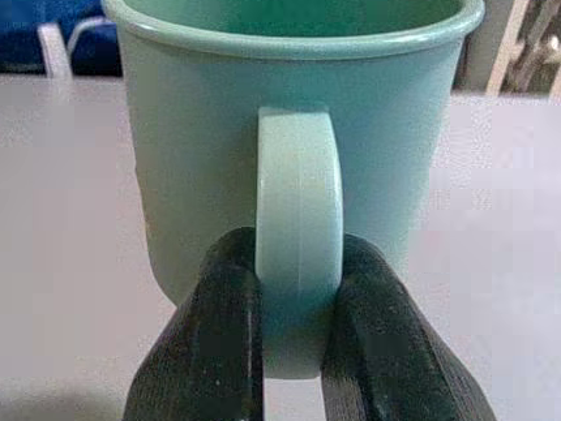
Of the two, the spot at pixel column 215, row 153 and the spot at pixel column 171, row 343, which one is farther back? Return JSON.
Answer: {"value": "spot at pixel column 215, row 153"}
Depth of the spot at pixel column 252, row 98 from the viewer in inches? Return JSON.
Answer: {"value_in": 3.7}
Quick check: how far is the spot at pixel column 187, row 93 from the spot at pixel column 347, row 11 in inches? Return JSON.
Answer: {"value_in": 3.2}
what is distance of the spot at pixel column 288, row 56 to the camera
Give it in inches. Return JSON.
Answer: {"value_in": 3.5}
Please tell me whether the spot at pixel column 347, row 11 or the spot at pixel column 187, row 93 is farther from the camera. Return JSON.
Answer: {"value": "spot at pixel column 347, row 11"}
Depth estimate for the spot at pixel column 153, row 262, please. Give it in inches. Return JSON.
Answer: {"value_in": 5.7}
